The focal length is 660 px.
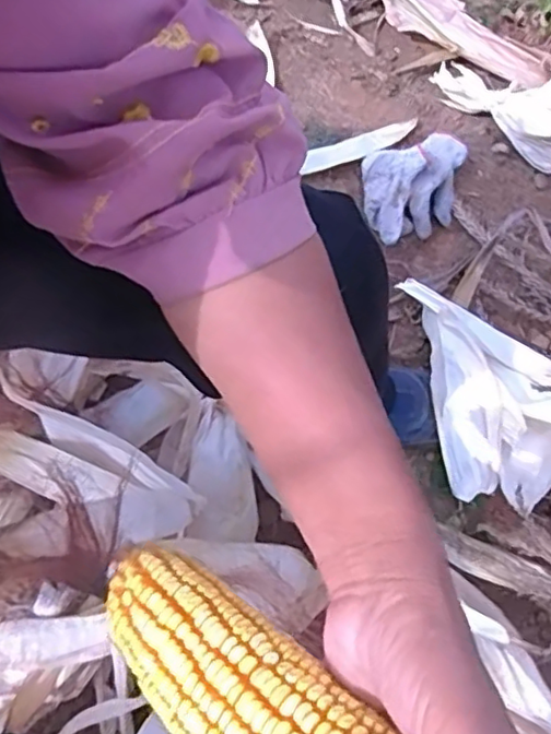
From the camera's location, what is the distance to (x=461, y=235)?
79.6 centimetres

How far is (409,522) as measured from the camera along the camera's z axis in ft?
0.81

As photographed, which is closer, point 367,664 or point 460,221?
point 367,664

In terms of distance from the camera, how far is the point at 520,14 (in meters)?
0.91

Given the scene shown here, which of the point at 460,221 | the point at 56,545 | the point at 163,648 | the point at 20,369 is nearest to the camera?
the point at 163,648

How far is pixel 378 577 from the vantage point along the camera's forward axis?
9.70 inches

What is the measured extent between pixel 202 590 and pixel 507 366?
1.725 ft

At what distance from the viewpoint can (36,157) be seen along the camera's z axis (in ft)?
0.97

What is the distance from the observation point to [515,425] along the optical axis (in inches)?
25.70

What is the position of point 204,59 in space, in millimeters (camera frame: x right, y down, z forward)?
(-26, -117, 244)

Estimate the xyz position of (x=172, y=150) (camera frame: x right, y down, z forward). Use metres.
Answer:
(-0.037, -0.080, 0.243)

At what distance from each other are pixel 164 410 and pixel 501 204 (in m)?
0.49

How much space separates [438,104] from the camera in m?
0.90

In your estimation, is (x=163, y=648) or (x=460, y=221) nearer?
(x=163, y=648)

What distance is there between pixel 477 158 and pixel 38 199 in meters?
0.71

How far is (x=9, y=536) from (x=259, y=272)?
328 millimetres

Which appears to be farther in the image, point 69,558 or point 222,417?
point 222,417

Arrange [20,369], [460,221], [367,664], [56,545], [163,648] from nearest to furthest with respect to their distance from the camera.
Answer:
[367,664] < [163,648] < [56,545] < [20,369] < [460,221]

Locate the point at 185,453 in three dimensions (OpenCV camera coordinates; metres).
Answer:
(-0.084, 0.082, 0.685)

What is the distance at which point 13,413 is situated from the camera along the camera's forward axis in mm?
681

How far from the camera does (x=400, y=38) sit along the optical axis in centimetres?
94.1

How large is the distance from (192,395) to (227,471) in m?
0.10

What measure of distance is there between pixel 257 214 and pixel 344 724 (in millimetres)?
189
